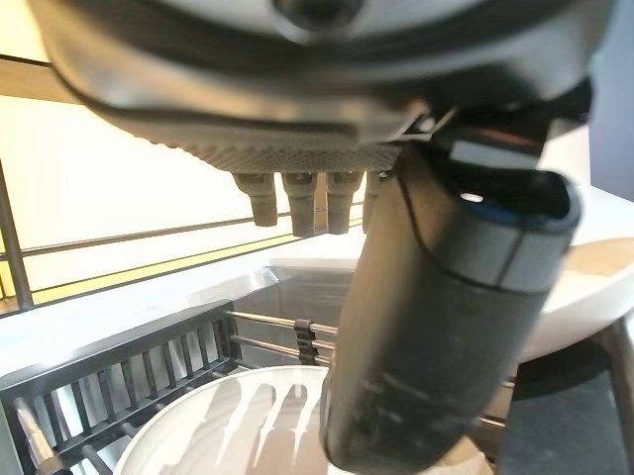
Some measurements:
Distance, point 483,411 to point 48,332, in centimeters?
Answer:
36.2
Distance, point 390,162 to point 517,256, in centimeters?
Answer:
3.6
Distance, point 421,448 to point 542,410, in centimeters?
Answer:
9.4
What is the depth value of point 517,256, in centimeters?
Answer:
5.0
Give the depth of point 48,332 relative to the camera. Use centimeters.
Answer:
27.4
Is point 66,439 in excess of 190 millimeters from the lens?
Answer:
Yes
